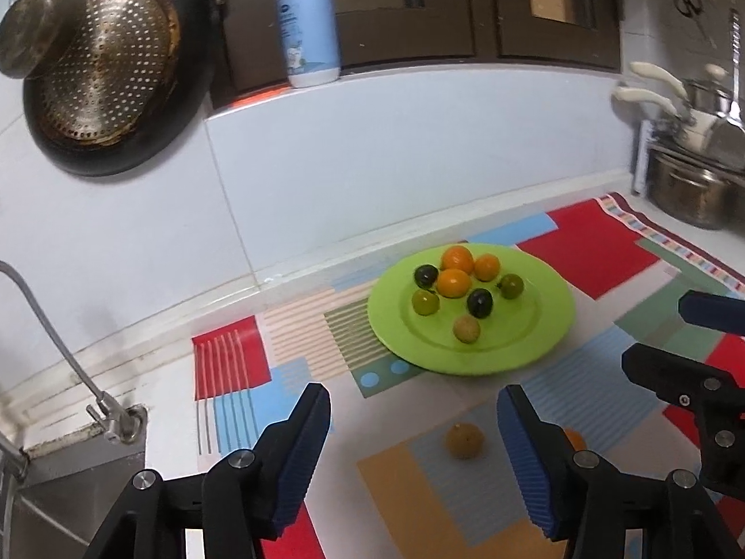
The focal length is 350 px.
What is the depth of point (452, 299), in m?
0.391
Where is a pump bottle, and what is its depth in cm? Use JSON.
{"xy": [307, 19], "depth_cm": 26.3}
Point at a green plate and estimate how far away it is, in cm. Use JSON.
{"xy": [534, 337], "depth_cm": 32.3}
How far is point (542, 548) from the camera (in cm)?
18.0
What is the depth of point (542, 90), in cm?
42.1
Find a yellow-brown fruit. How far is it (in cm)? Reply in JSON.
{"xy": [463, 441], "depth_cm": 23.8}
